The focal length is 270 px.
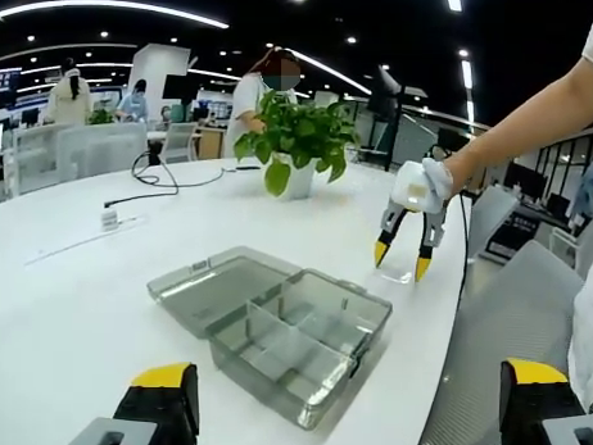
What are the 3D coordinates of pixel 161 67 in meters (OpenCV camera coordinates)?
(-2.899, -3.166, 4.359)

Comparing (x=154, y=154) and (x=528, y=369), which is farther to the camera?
(x=154, y=154)

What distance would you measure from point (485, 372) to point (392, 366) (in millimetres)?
102

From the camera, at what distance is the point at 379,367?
241mm

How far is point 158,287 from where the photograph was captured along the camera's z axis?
0.277m

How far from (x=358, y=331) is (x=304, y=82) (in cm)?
627.0

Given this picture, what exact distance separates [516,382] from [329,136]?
713mm

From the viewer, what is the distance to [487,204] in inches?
44.77

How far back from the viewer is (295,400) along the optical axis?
15.8 centimetres

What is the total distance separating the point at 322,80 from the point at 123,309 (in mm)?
6190

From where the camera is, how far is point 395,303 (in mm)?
357

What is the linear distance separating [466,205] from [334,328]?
4.324 feet

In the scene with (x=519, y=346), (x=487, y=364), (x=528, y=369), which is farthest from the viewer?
(x=487, y=364)

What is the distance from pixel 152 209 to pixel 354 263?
19.01 inches

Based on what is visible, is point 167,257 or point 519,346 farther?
point 167,257

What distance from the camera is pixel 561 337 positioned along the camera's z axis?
126mm

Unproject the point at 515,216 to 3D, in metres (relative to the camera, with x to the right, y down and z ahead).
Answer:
(2.280, -0.127, 2.172)

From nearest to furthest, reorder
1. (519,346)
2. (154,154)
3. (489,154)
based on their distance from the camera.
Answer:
(519,346), (489,154), (154,154)

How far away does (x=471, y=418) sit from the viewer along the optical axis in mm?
149

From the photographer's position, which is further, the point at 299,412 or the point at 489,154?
the point at 489,154

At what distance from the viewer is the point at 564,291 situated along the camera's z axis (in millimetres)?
160

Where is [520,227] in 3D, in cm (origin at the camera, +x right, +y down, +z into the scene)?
(235.0, -0.3, 215.0)

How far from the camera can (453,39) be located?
2883 millimetres
